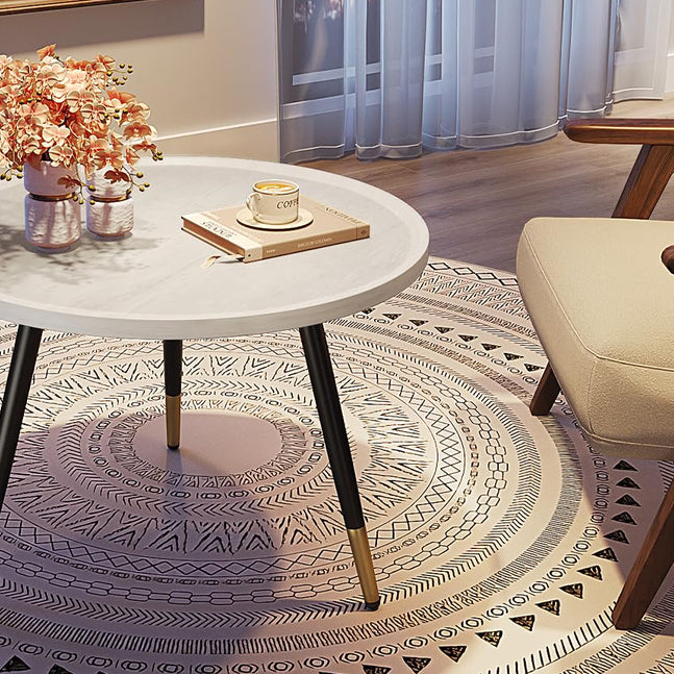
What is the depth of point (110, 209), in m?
2.48
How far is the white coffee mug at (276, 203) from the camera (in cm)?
246.9
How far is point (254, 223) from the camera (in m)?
2.50
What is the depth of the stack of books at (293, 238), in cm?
246.3
